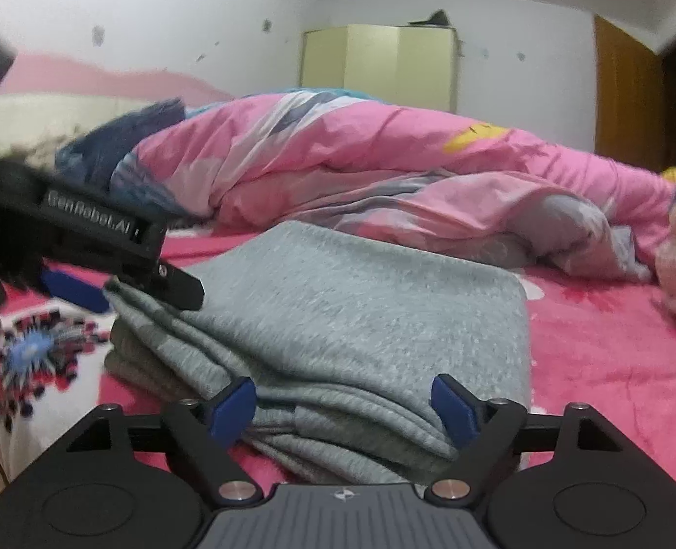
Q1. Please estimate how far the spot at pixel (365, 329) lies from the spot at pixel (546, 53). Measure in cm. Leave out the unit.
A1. 285.3

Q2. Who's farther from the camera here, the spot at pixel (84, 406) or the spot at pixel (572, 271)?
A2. spot at pixel (572, 271)

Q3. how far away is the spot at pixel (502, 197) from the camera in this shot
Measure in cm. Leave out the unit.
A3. 51.6

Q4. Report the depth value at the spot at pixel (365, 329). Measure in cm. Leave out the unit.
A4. 19.0

